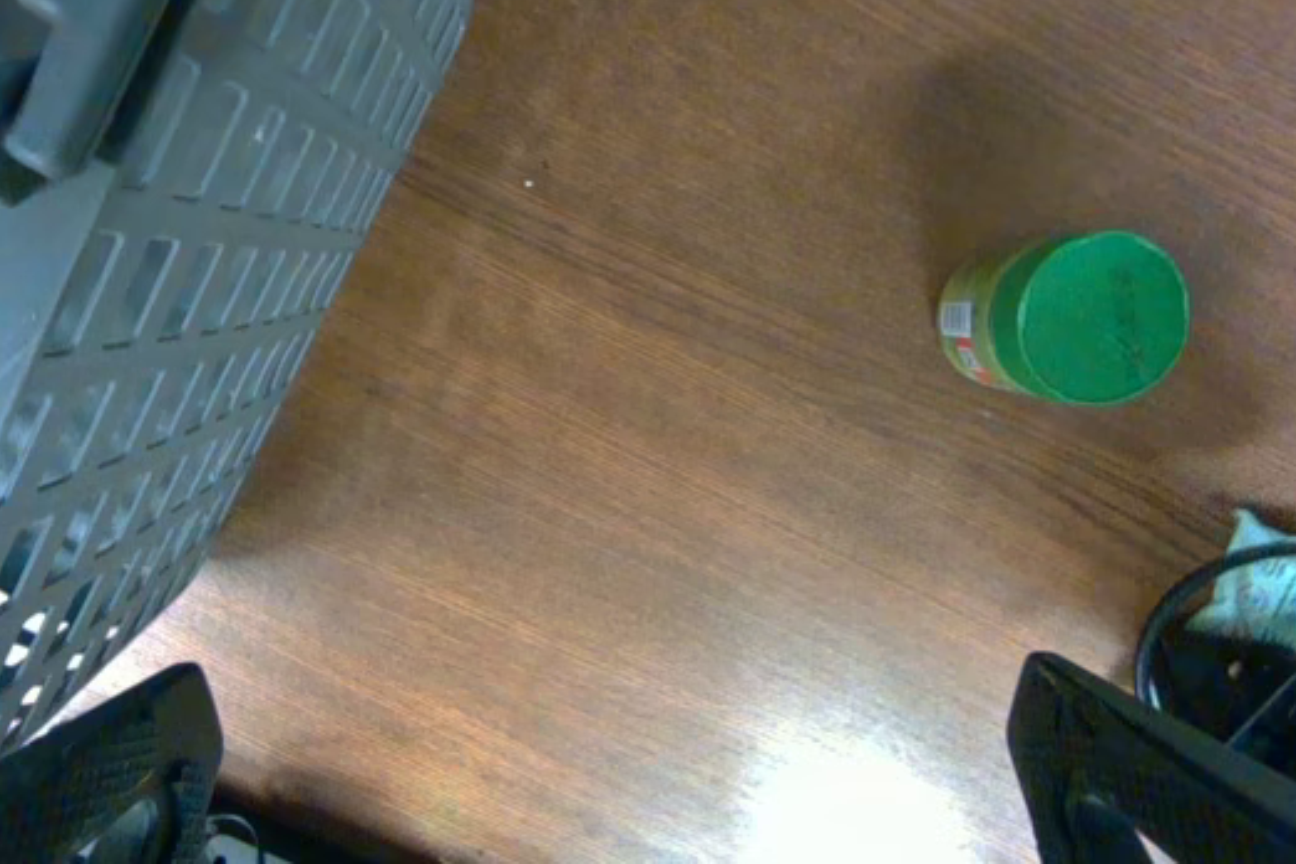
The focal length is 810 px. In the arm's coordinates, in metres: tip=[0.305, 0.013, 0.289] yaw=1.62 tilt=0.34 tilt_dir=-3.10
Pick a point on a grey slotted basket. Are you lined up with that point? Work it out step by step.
Grey slotted basket: pixel (140, 289)
Going straight down, the gripper lands at: (619, 419)
Offset right in the picture ~ -0.110 m
Offset up in the picture ~ 0.051 m
Picture right, in the arm's axes = (cos(yaw), sin(yaw)) = (cos(1.62), sin(1.62)) = (-0.049, 0.999)
Picture up, in the arm's axes = (-sin(yaw), cos(yaw)) = (-0.999, -0.049)
Move = offset right * picture right + offset up * picture up = -0.110 * (-0.049, 0.999) + 0.051 * (-0.999, -0.049) = (-0.046, -0.112) m
New position = tip + move = (0.305, 0.013) + (-0.046, -0.112) = (0.259, -0.099) m
Length of the move = sqrt((-0.046)**2 + (-0.112)**2) = 0.121 m
Lined up (within 0.02 m)? 0.121 >= 0.02, so no
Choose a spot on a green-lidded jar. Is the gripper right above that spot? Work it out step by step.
Green-lidded jar: pixel (1061, 316)
Going straight down, the gripper lands at: (619, 419)
Offset right in the picture ~ 0.167 m
Offset up in the picture ~ 0.051 m
Picture right, in the arm's axes = (cos(yaw), sin(yaw)) = (cos(1.62), sin(1.62)) = (-0.049, 0.999)
Picture up, in the arm's axes = (-sin(yaw), cos(yaw)) = (-0.999, -0.049)
Move = offset right * picture right + offset up * picture up = 0.167 * (-0.049, 0.999) + 0.051 * (-0.999, -0.049) = (-0.059, 0.164) m
New position = tip + move = (0.305, 0.013) + (-0.059, 0.164) = (0.246, 0.177) m
Length of the move = sqrt((-0.059)**2 + 0.164**2) = 0.174 m
Lined up (within 0.02 m)? 0.174 >= 0.02, so no
